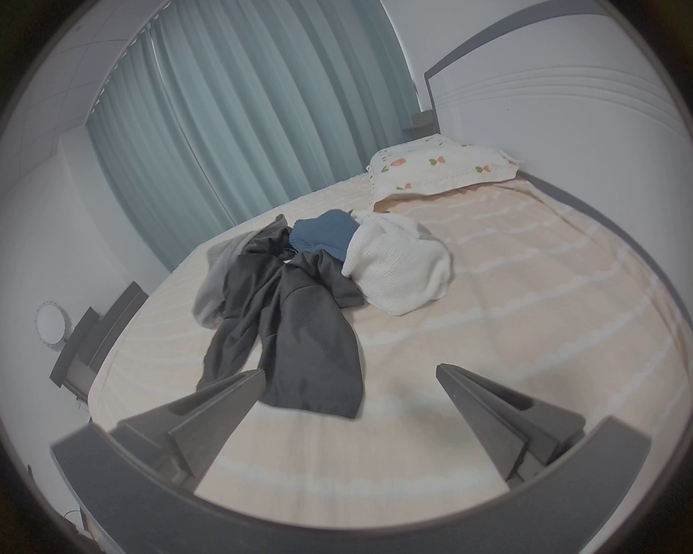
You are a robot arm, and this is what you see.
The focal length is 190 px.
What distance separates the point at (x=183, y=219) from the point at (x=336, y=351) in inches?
87.1
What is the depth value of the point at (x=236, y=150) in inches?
44.5
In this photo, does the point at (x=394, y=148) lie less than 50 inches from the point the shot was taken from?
Yes
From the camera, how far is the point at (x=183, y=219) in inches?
58.8
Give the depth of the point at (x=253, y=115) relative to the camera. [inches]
38.2
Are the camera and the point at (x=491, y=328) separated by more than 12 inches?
No
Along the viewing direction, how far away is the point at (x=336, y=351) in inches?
8.0
